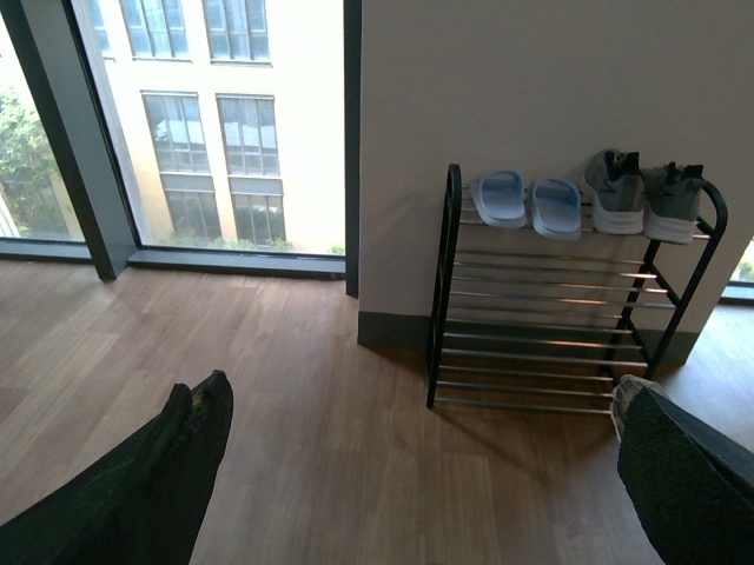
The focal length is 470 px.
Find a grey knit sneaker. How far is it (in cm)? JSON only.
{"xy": [610, 183], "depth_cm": 84.2}
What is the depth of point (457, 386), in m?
1.097
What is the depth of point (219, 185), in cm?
149.7
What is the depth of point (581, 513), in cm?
86.1
